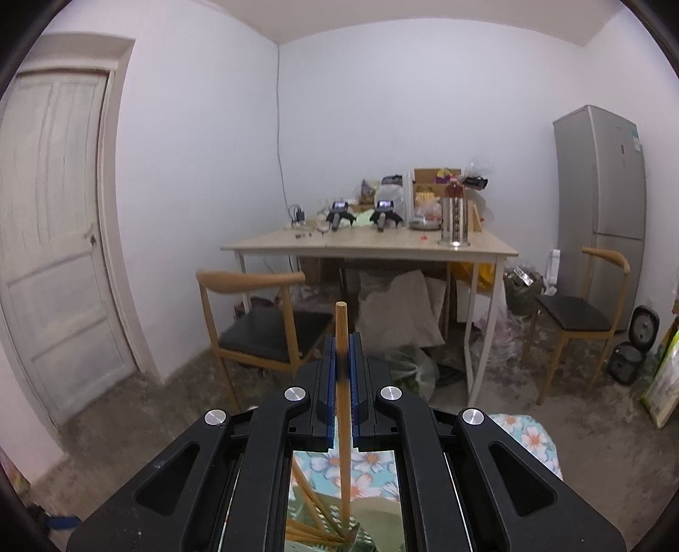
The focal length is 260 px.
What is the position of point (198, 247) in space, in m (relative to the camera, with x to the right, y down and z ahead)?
(-0.980, -0.211, 1.515)

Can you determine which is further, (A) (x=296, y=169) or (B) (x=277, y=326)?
(A) (x=296, y=169)

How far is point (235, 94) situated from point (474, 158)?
191.2 cm

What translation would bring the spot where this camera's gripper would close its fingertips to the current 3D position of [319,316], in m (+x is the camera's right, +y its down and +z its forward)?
(-0.116, 0.119, 0.964)

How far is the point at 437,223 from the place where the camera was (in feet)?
4.226

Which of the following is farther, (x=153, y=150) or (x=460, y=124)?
(x=460, y=124)

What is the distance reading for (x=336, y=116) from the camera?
6.582 feet

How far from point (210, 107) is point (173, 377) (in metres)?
1.831

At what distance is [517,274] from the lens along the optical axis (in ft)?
5.425

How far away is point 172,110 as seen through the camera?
43.05 inches

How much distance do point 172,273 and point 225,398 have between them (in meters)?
0.798

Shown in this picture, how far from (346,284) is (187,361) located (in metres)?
1.184

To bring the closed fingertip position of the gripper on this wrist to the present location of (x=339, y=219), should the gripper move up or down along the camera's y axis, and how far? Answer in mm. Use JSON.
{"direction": "up", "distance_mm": 360}

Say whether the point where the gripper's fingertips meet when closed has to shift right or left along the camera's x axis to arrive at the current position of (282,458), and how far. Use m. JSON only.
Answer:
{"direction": "left", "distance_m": 0.019}

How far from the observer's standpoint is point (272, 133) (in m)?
2.130

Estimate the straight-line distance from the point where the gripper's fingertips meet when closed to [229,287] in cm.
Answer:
65.2

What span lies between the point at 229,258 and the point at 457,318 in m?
1.687

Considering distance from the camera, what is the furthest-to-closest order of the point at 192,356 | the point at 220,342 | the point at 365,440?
1. the point at 192,356
2. the point at 220,342
3. the point at 365,440

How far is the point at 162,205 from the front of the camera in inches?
47.37

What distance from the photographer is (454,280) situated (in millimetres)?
1669

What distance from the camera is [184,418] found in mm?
945

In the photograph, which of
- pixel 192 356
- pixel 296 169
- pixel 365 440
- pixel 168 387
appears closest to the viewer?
pixel 365 440

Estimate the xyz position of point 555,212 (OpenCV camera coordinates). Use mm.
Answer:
(1749, -557, 1624)

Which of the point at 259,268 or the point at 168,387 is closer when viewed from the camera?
the point at 168,387

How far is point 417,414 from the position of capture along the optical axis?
73 mm

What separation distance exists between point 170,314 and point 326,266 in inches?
43.88

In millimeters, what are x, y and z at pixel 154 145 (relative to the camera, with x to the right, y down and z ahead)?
(-1115, -773, 1056)
